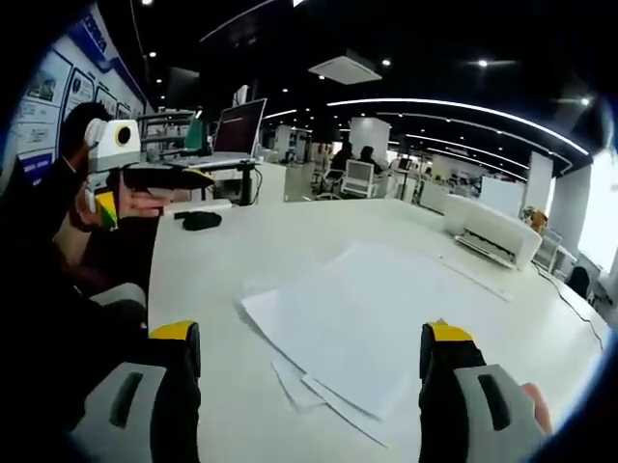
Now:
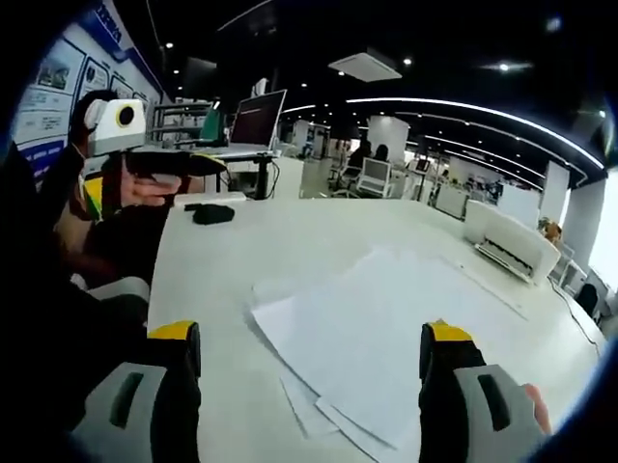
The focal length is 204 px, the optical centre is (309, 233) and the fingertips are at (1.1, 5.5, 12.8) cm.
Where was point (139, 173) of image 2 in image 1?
[136, 187]
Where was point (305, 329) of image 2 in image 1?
[291, 316]
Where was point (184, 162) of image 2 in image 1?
[177, 177]
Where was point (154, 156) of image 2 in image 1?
[149, 172]
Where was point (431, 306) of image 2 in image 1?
[412, 295]
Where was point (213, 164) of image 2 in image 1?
[203, 178]
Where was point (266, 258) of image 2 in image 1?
[253, 257]
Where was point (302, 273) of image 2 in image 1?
[287, 269]
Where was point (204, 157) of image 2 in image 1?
[194, 172]
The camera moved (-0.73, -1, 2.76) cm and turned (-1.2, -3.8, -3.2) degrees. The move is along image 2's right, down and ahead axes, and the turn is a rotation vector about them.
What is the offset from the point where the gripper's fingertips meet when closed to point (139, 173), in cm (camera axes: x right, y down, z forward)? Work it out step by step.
Match in image 1: (136, 187)
Lens distortion: too large to triangulate
Depth by eye ≈ 17.9 cm
Right of the camera ≈ -21.2 cm
Down from the camera ≈ -7.6 cm
From the fingertips = (right, down, depth) - fingertips = (-21.2, -7.6, 17.9) - (1.1, 5.5, 12.8) = (-22.3, -13.1, 5.1) cm
Between the fingers? no
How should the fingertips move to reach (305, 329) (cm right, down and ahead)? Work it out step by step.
Match in image 1: (291, 316)
Lens distortion: too large to triangulate
Depth by eye ≈ 20.6 cm
Right of the camera ≈ -0.4 cm
Down from the camera ≈ 10.5 cm
From the fingertips = (right, down, depth) - fingertips = (-0.4, 10.5, 20.6) - (1.1, 5.5, 12.8) = (-1.5, 5.0, 7.8) cm
Between the fingers? no
